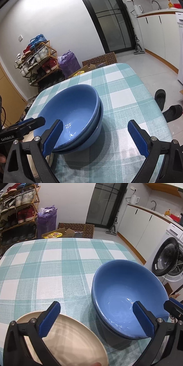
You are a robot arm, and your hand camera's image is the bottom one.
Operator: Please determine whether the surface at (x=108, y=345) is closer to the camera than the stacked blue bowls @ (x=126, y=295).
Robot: yep
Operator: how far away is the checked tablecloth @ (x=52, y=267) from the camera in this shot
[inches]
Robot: ~10.6 in
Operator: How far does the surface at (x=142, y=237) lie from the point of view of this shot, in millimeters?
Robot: ~1186 mm
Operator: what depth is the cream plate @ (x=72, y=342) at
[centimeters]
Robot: ~13.3 cm
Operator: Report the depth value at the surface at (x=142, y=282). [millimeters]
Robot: ~192 mm
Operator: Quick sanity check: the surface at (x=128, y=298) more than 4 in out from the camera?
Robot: yep
